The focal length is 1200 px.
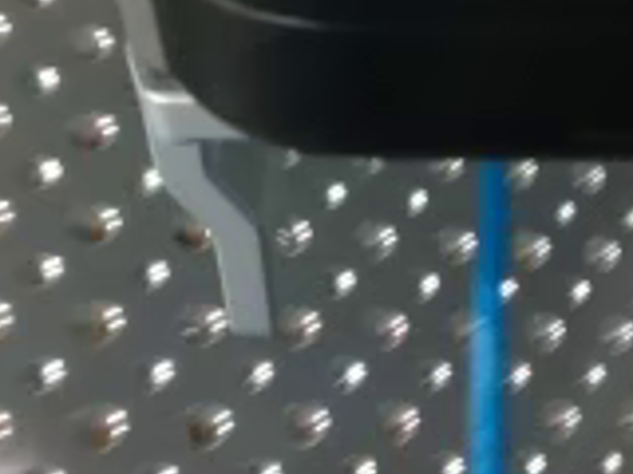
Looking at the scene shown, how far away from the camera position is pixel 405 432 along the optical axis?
0.800 feet

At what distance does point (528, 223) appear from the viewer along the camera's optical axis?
0.276m

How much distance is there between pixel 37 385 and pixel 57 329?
0.037 feet

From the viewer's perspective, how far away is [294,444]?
0.233m

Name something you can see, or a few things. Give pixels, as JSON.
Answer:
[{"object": "blue cable", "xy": [496, 408]}]

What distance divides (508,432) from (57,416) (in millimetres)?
94

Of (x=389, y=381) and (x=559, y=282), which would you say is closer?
(x=389, y=381)

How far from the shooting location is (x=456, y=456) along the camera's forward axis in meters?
0.246

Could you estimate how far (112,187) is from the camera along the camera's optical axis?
24.0 centimetres

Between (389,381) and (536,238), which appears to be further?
(536,238)

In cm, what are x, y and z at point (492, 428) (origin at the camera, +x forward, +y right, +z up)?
(24.8, 3.7, -4.0)

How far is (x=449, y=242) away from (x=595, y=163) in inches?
1.97

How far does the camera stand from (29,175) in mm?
236

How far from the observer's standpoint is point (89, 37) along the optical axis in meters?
0.251

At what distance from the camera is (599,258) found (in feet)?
0.927

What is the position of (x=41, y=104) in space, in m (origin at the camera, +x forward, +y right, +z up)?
(0.241, -0.054, 0.026)

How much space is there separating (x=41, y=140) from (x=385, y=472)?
3.69 inches
